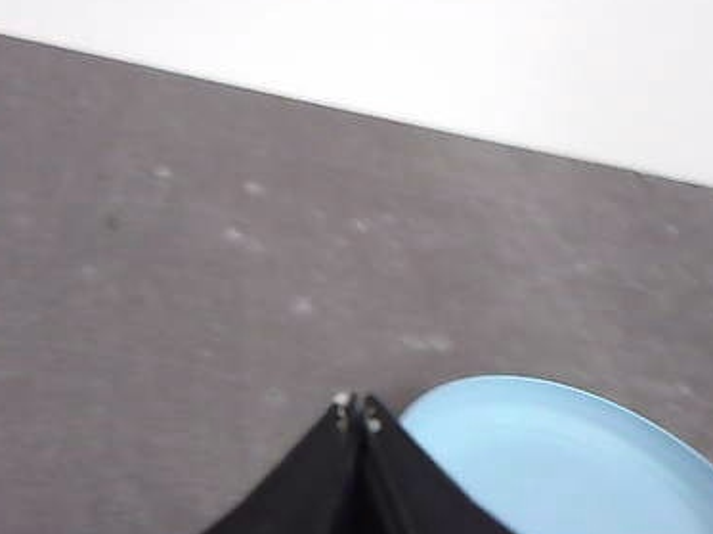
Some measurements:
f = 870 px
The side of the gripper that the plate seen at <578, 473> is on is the right.
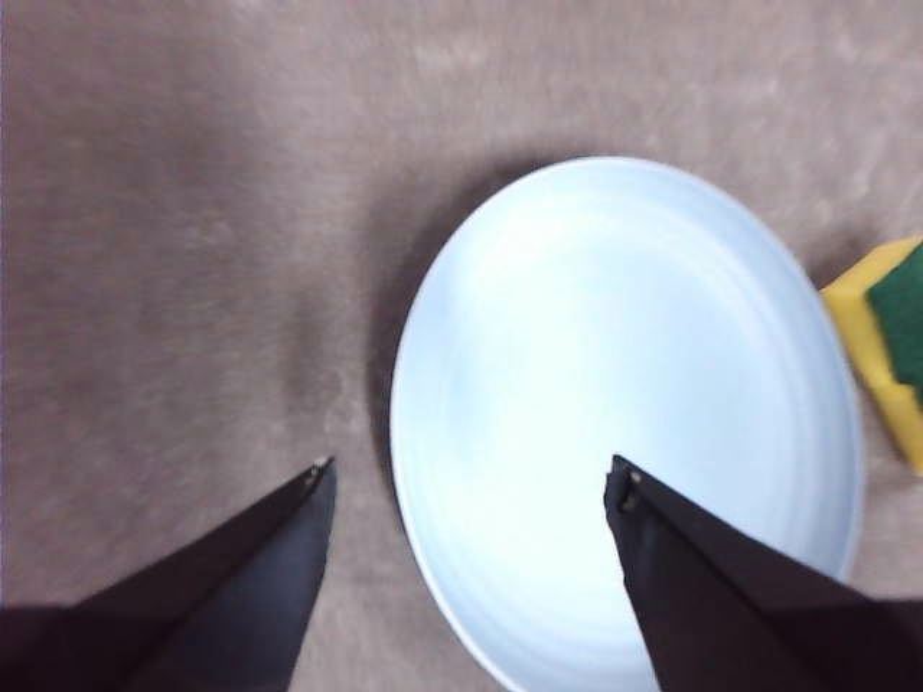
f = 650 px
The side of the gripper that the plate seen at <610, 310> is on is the right.
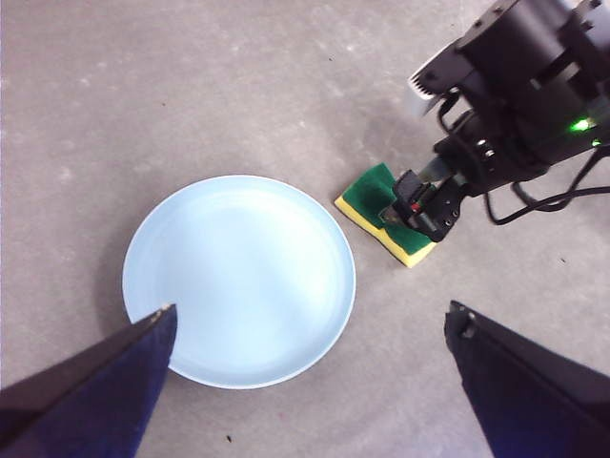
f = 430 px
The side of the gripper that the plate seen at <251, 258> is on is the left.
